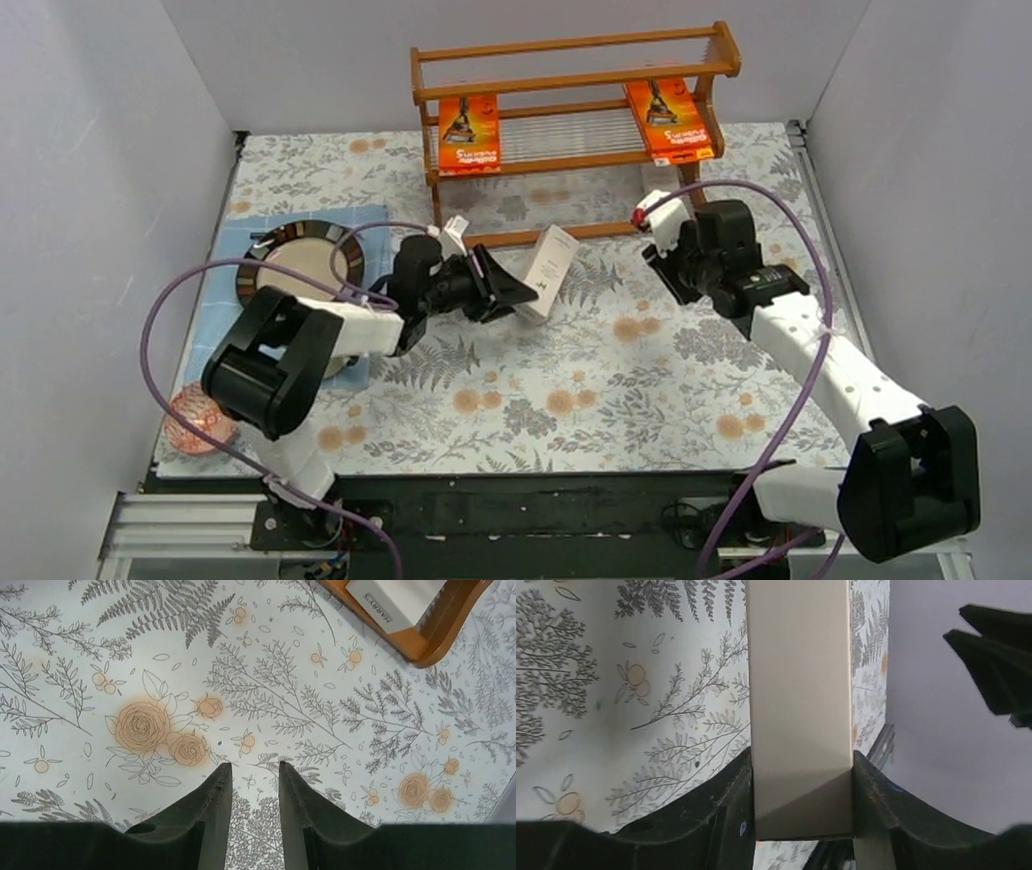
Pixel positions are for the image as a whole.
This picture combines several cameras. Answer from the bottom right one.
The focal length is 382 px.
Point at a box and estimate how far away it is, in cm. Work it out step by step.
Position in the image: (798, 650)
Edge pixels: (749, 658), (850, 656)
Span in pixels = √((850 − 749)² + (658 − 656)²) = 101 px
True span ≈ 3.1 cm
Depth = focal length × true span / span in pixels = 382 × 3.1 / 101 = 11.7 cm
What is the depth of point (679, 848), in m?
0.05
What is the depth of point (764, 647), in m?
0.12
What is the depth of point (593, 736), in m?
0.16
